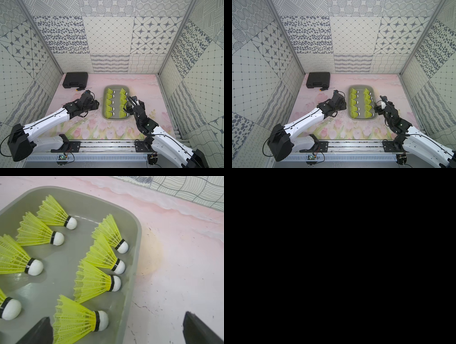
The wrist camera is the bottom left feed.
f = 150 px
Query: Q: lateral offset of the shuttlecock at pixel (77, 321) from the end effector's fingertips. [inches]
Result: Roughly 2.1 in left for the shuttlecock at pixel (77, 321).
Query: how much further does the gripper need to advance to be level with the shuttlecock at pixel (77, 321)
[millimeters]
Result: Looks like 68 mm.
